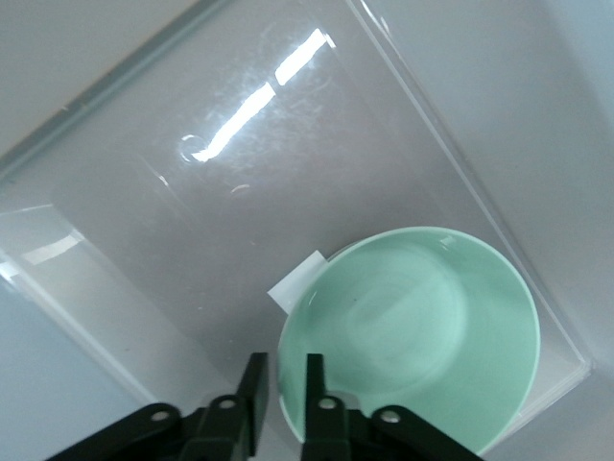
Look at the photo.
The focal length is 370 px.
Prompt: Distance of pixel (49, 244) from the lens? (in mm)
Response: about 180 mm

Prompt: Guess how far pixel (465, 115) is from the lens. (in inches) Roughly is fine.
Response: about 8 in

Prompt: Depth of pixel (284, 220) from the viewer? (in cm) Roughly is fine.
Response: about 19 cm

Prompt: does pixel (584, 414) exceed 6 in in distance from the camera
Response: yes

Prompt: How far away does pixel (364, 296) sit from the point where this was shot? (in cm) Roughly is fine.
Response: about 20 cm

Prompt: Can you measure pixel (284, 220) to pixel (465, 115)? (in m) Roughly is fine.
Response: about 0.11 m

